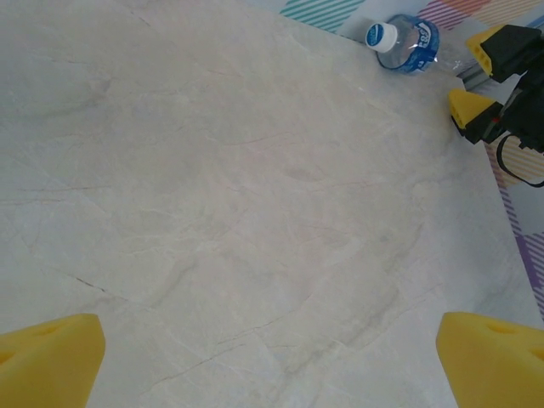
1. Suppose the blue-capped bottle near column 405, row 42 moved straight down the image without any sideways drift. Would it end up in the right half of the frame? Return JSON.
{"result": "yes"}
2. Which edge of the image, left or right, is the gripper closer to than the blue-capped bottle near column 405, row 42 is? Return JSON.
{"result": "left"}
